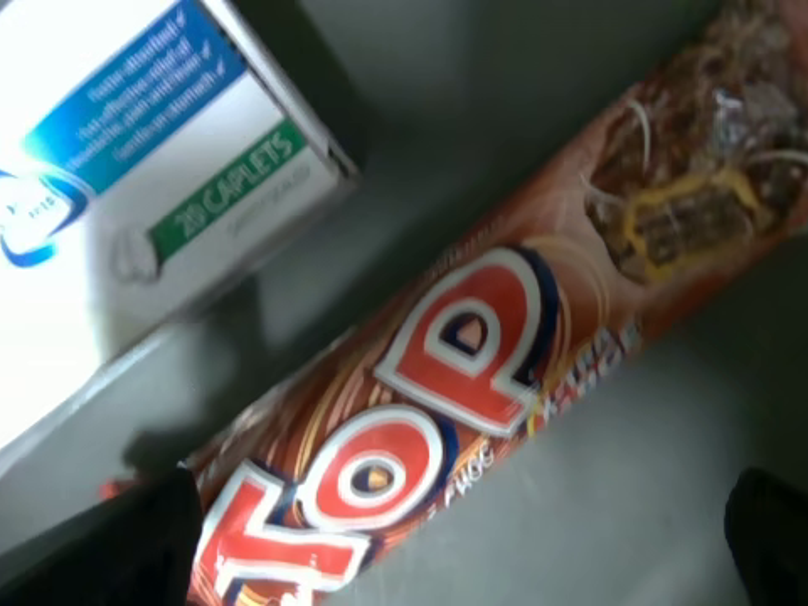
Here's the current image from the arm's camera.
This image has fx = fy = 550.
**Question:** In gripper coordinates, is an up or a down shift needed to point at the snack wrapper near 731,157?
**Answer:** up

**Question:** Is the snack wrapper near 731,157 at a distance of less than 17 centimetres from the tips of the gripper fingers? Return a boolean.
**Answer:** true

